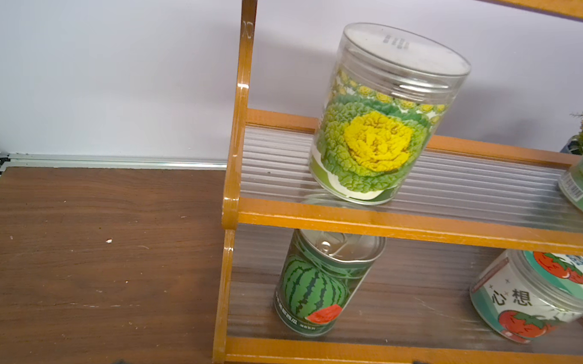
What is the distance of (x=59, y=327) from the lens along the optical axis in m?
0.26

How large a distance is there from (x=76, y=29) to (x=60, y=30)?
0.02 m

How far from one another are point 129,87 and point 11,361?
329 millimetres

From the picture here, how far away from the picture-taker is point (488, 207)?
26.7 cm

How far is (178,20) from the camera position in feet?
1.22

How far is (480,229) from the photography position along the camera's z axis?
23.5cm

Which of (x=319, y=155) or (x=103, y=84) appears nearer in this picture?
(x=319, y=155)

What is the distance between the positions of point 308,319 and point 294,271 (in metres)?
0.05

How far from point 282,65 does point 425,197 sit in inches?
10.91

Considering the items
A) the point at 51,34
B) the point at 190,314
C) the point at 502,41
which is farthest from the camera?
the point at 502,41

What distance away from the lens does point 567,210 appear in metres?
0.29

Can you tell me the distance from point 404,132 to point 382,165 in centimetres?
2.5

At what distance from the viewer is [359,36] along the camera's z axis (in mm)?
197

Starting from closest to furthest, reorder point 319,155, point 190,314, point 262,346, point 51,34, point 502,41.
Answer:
point 319,155, point 262,346, point 190,314, point 51,34, point 502,41

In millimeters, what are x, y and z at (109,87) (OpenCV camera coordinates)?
(-261, -124, 400)

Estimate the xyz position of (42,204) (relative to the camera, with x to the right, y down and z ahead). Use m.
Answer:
(-0.340, 0.029, 0.364)

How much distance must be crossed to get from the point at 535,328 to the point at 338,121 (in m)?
0.31

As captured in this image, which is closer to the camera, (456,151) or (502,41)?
(456,151)

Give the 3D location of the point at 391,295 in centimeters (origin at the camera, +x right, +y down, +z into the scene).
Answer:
(11.8, 12.9, 34.9)

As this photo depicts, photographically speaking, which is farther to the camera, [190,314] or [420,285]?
[420,285]

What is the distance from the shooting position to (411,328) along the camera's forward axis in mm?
326

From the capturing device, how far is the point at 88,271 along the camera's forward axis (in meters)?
0.31

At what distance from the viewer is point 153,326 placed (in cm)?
28.2
